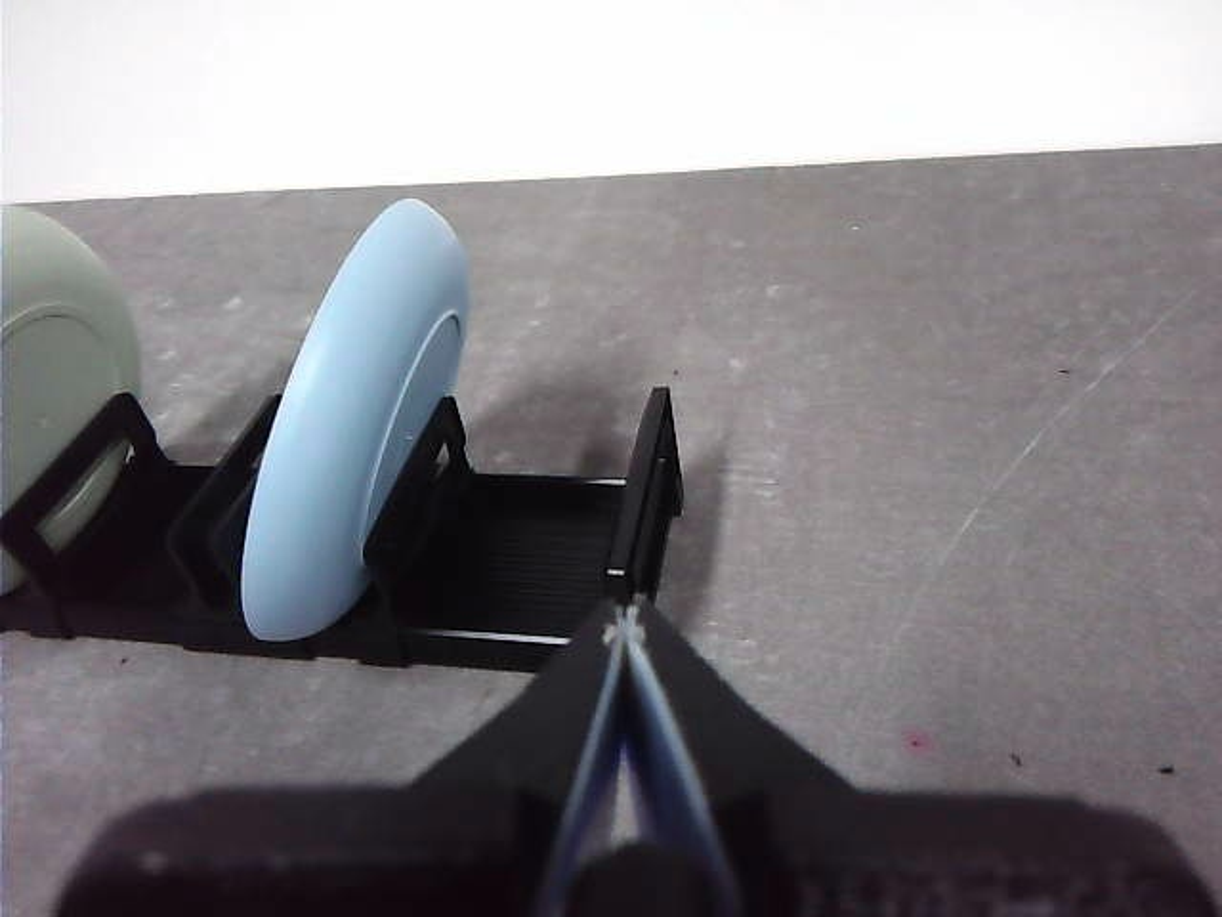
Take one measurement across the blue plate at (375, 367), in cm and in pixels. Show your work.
True span: about 18.0 cm
Edges: (259, 637), (441, 219)
Span in the image = sqrt((441 - 259)^2 + (637 - 219)^2) = 456 px
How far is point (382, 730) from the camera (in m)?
0.381
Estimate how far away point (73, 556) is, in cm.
45.6
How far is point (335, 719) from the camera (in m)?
0.389
